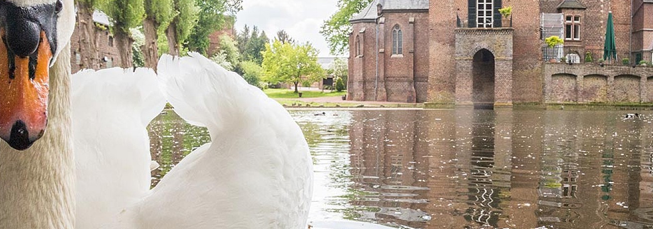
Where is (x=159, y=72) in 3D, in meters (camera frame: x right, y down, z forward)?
(-0.72, -0.19, 2.79)

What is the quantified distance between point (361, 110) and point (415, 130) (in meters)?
13.4

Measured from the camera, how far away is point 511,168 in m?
7.50

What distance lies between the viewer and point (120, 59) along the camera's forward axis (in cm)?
4011

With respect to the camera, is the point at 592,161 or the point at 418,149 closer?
the point at 592,161

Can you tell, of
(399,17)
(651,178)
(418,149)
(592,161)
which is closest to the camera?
(651,178)

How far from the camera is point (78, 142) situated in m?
2.65

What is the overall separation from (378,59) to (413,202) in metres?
36.9

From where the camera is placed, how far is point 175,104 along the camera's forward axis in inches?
107

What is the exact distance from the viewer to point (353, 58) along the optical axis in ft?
151

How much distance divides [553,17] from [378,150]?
107 ft

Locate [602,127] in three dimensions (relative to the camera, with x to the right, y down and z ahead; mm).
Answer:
(7327, 349, 15679)

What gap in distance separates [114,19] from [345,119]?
751 inches

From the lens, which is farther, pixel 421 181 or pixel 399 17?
pixel 399 17

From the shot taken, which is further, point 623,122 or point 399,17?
point 399,17

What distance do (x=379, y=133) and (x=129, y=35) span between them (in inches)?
986

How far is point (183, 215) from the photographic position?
7.59 ft

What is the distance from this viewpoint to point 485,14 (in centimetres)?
3600

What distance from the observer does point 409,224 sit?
4.43 m

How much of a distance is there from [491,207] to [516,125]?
40.9ft

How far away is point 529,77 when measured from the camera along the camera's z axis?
35.6 meters

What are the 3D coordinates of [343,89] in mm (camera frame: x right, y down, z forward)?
(1869, -2475, 61540)

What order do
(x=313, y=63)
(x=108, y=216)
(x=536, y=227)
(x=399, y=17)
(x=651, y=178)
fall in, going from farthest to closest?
(x=313, y=63) → (x=399, y=17) → (x=651, y=178) → (x=536, y=227) → (x=108, y=216)
